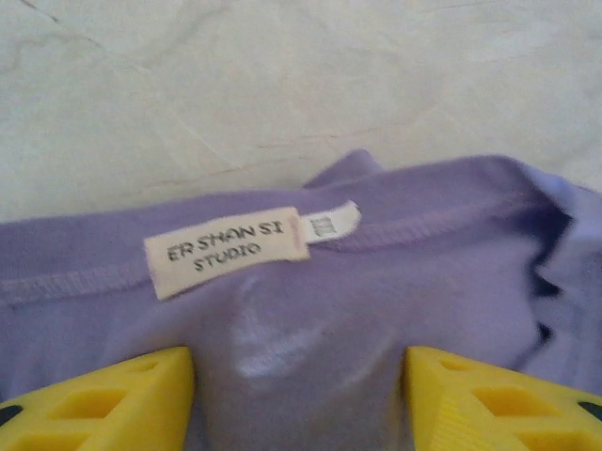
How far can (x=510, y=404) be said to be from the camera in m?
0.07

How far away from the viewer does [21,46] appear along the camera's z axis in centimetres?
12.2

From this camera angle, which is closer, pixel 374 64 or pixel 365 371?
pixel 365 371

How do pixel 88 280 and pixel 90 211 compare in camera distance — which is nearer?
pixel 88 280

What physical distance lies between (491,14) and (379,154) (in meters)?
0.10

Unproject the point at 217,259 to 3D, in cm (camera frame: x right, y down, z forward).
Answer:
(-2.1, 0.9, 9.8)

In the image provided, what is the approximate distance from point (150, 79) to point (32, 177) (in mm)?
53

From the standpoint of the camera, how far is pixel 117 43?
131 millimetres

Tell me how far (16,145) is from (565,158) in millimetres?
253

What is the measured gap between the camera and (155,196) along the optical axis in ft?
0.45

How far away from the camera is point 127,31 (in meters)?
0.13

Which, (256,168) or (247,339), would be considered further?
(256,168)

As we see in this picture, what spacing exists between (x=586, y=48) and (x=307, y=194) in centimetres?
20.0

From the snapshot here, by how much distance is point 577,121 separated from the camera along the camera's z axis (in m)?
0.20

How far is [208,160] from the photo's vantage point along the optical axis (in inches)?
5.59

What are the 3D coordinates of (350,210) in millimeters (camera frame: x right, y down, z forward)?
(16, -5, 110)

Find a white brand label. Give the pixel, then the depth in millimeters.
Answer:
[226,249], 99 millimeters

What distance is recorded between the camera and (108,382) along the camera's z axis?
2.83 inches
